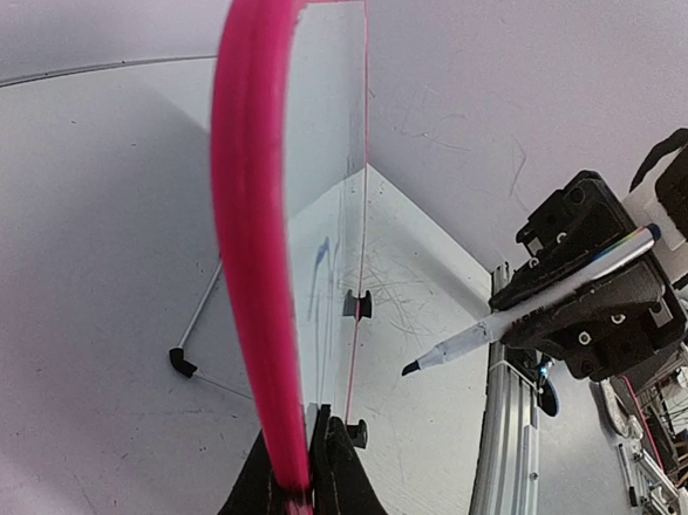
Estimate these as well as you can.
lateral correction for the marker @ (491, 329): Right
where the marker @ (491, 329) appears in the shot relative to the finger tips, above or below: Above
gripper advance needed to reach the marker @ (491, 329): 4.2 cm
